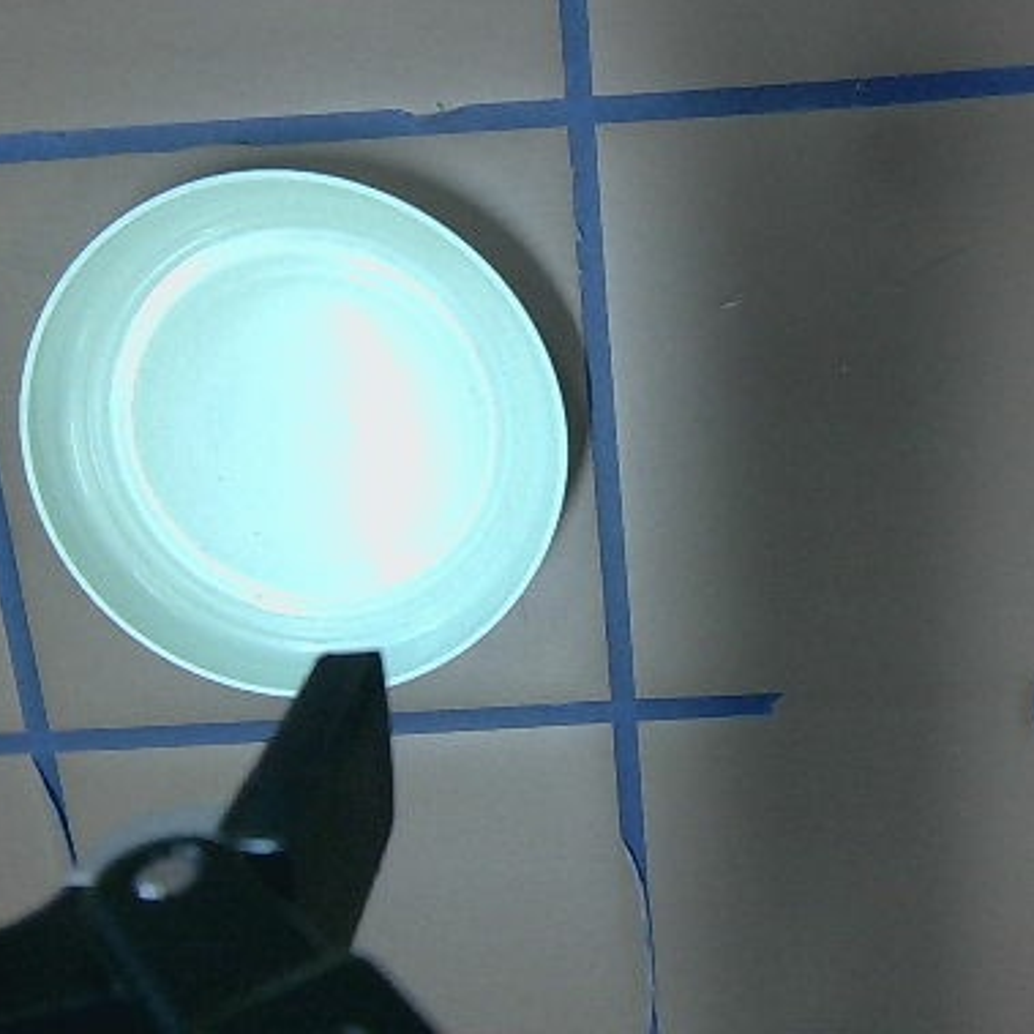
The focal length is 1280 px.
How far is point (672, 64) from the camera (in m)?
0.448
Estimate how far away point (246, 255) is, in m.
0.459
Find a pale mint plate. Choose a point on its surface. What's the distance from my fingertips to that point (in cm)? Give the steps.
Where the fingertips would meet: at (769, 684), depth ≈ 15.9 cm
Pale mint plate: at (293, 407), depth ≈ 47.5 cm
Forward = object depth - fingertip depth = 47.5 - 15.9 = 31.6 cm
Right of the fingertips ≈ -15.4 cm
Down from the fingertips ≈ -2.6 cm
Distance = sqrt(forward^2 + right^2 + down^2) = sqrt(31.6^2 + (-15.4)^2 + (-2.6)^2) = 35.2 cm
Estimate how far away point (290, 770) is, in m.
0.116
